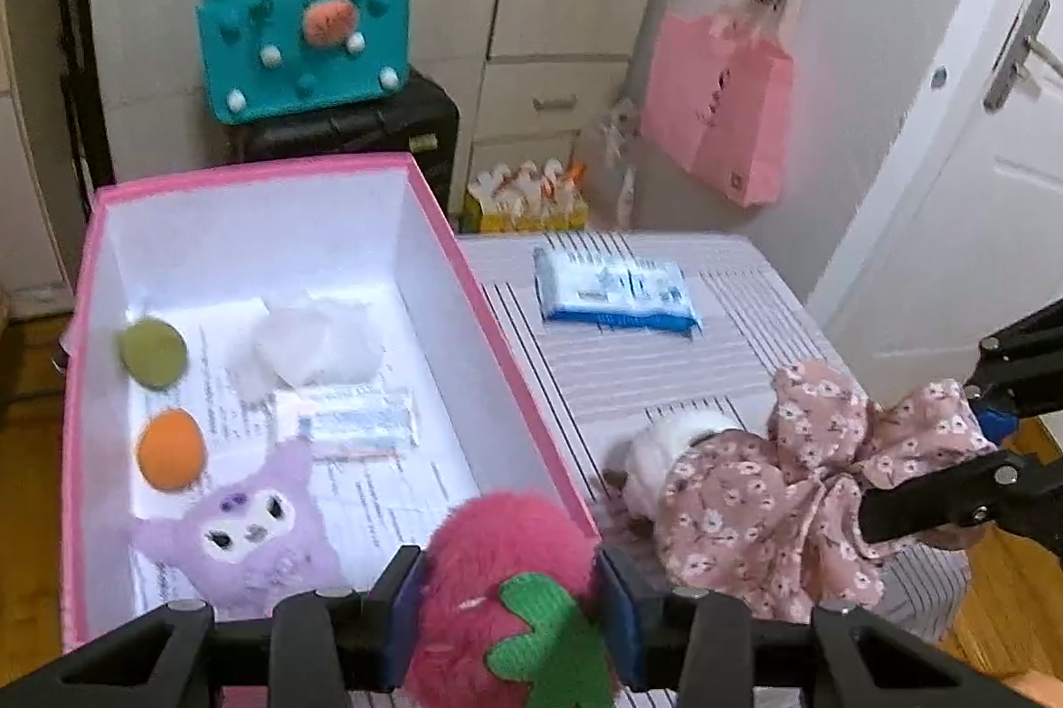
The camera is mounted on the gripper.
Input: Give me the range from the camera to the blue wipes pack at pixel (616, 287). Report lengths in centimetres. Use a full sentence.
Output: Relative to the camera, the blue wipes pack at pixel (616, 287) sits at a depth of 51.2 centimetres.
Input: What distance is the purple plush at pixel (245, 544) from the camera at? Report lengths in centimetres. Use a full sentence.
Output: The depth of the purple plush at pixel (245, 544) is 30.1 centimetres.
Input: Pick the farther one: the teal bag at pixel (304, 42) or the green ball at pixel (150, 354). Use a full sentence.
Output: Of the teal bag at pixel (304, 42) and the green ball at pixel (150, 354), the more distant from the viewpoint is the teal bag.
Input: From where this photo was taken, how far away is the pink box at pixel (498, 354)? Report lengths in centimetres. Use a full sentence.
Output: From the viewpoint of this photo, the pink box at pixel (498, 354) is 32.3 centimetres away.
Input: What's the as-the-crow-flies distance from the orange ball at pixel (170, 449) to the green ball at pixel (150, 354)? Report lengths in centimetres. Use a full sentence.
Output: A straight line from the orange ball at pixel (170, 449) to the green ball at pixel (150, 354) would be 7.9 centimetres long.
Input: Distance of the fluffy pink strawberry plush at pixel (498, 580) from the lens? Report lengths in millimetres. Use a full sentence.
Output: The estimated depth of the fluffy pink strawberry plush at pixel (498, 580) from the camera is 139 millimetres.
